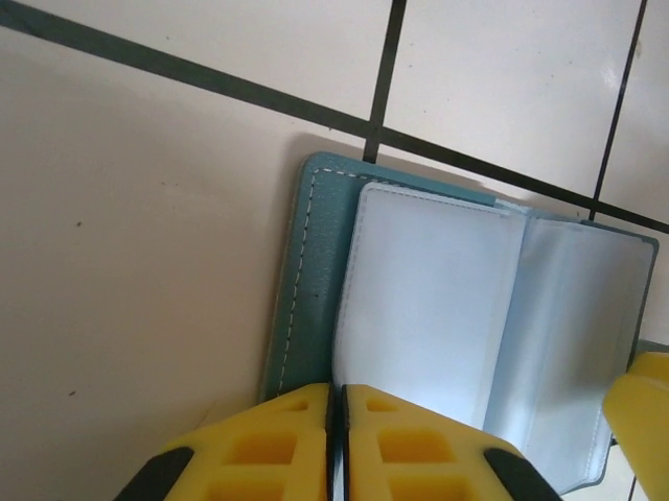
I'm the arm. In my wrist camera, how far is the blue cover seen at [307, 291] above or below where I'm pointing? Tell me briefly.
26mm up relative to the gripper axis.
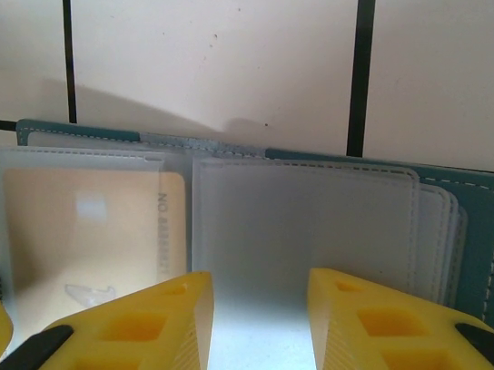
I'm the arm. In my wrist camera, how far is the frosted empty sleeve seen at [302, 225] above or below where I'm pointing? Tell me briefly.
16mm up relative to the gripper axis.
